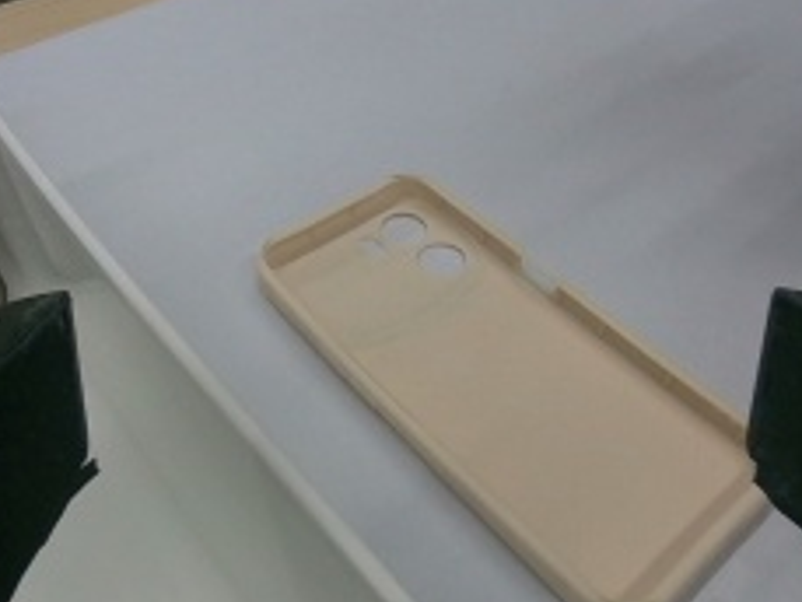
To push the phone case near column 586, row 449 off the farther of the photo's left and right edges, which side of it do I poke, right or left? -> right
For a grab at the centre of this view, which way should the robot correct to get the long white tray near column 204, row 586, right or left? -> left
